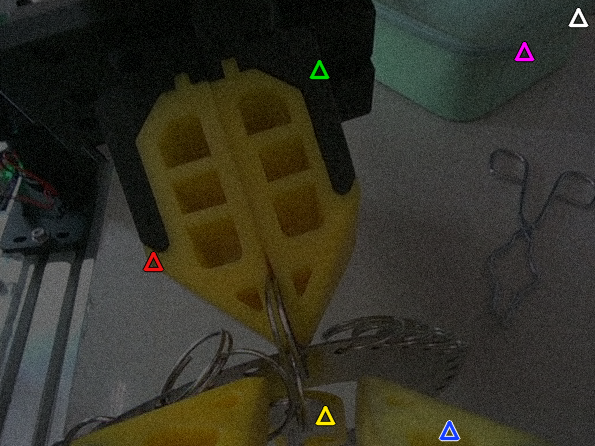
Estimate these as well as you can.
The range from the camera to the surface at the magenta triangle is 18.6 in.
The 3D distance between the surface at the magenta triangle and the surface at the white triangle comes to 4.6 in.
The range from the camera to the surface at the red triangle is 4.0 in.
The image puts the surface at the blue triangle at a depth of 2.7 in.
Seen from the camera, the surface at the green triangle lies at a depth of 4.2 in.
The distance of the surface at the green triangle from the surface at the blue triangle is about 3.1 in.
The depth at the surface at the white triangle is 20.6 in.
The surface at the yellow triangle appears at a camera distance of 4.7 in.
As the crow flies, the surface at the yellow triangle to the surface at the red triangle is 2.4 in.
